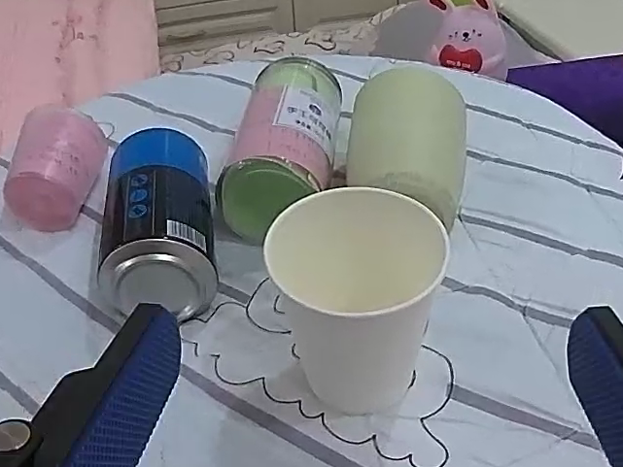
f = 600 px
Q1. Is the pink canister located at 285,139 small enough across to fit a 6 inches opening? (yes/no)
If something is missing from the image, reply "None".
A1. yes

